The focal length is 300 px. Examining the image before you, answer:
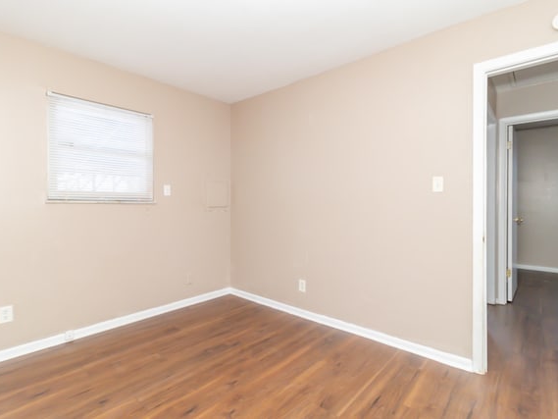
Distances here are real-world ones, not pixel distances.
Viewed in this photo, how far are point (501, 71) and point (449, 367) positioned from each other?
2.14m

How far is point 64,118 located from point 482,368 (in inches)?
152

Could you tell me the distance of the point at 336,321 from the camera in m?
2.97

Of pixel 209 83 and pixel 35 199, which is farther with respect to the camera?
pixel 209 83

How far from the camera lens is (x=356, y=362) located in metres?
2.31

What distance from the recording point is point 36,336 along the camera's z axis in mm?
2490

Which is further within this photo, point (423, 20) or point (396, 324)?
point (396, 324)

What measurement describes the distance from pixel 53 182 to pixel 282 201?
7.09 feet

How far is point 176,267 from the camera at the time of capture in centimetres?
347

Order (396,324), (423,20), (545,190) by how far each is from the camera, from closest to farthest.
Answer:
1. (423,20)
2. (396,324)
3. (545,190)

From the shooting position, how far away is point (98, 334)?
2.79 metres

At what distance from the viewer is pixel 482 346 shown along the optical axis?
2152mm

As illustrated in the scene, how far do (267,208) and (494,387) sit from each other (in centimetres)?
254

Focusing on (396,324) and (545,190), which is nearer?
(396,324)

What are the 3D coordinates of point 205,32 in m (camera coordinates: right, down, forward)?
(-0.57, -1.37, 2.35)

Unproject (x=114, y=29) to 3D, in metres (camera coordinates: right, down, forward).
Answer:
(-1.25, -1.37, 2.30)

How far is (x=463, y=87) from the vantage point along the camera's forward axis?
2.23 metres

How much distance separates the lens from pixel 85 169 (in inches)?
109

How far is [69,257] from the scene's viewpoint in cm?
267

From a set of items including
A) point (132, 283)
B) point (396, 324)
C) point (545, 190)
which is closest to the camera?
point (396, 324)

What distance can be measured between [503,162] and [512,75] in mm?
1006

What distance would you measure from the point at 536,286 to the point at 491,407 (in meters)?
3.67

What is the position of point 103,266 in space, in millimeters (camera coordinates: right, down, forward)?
(-1680, 544, 2890)
